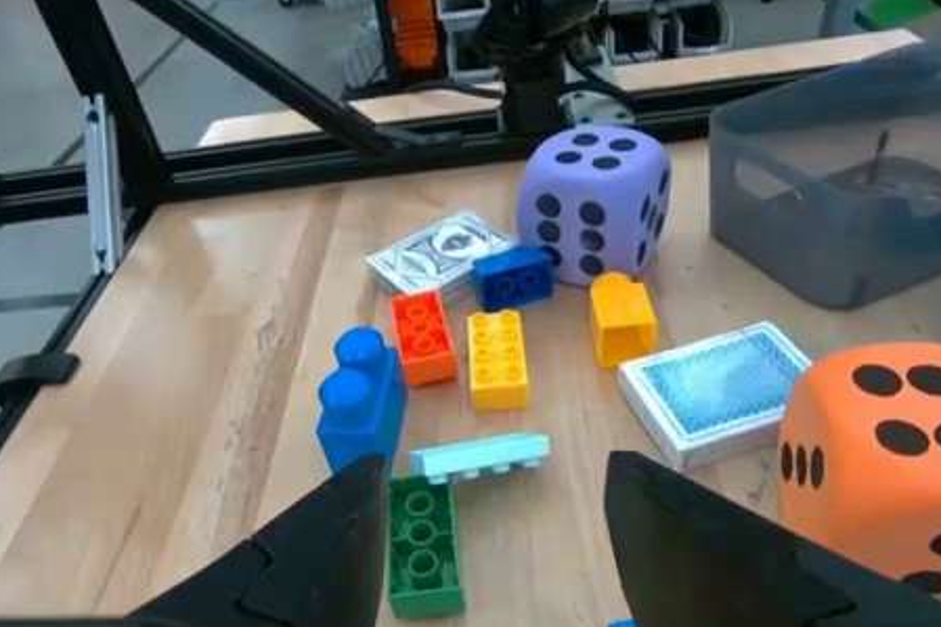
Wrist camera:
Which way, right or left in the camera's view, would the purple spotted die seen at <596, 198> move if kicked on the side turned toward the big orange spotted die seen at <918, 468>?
Left.

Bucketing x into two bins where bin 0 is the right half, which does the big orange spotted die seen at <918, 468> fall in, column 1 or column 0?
Column 0.

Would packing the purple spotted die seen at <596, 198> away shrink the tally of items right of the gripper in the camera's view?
Yes.

